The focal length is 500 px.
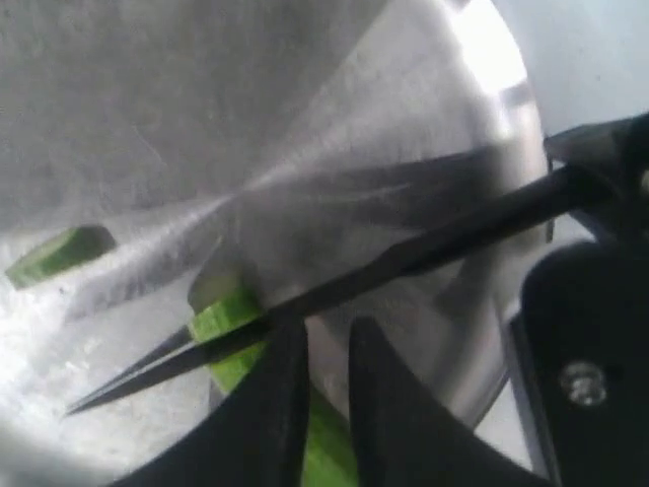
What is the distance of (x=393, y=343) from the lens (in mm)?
196

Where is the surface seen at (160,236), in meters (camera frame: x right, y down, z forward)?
(-0.055, 0.005, 0.171)

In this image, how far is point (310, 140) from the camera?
0.188 m

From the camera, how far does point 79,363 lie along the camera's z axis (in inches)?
6.37

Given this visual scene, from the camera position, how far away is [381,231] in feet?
0.645

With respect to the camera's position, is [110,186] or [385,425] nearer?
[385,425]

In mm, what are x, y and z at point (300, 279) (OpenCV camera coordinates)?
(-8, 22, 186)

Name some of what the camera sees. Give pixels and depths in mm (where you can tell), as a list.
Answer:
- blade (426, 249)
- cut slice (61, 255): 161 mm

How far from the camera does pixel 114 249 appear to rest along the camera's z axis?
166mm

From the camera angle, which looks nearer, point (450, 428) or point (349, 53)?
point (450, 428)

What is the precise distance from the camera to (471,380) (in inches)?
8.15

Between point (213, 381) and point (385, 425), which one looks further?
point (213, 381)

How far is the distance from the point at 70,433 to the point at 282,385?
11.1 centimetres

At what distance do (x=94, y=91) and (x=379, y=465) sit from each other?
0.148 meters

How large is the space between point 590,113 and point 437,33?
0.087 m

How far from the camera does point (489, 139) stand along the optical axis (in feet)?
0.704

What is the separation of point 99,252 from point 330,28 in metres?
0.116

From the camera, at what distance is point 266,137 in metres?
0.183
